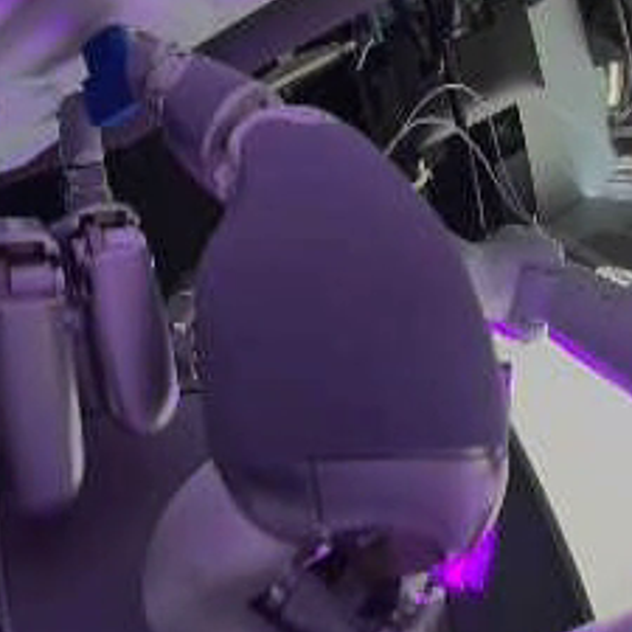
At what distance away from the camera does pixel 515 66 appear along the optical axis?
1130mm

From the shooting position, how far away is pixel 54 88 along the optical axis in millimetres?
136

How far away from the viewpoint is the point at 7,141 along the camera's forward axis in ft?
0.550

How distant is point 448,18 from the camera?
1.871ft

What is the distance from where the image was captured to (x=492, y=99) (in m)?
1.204

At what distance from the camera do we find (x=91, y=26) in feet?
0.320

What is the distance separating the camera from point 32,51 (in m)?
0.081

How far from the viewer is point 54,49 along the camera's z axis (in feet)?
0.301
